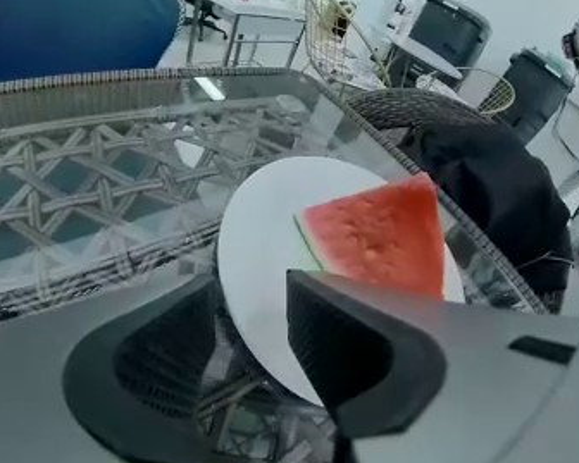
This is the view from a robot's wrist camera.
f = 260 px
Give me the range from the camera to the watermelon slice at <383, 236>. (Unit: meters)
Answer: 0.124 m from the camera.
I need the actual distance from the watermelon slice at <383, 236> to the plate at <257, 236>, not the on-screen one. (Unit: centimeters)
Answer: ~6.2 cm
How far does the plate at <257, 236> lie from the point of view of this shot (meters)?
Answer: About 0.138 m from the camera.
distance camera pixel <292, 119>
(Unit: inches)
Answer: Around 9.1 in.
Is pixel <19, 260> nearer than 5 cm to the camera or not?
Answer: no
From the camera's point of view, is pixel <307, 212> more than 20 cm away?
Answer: no
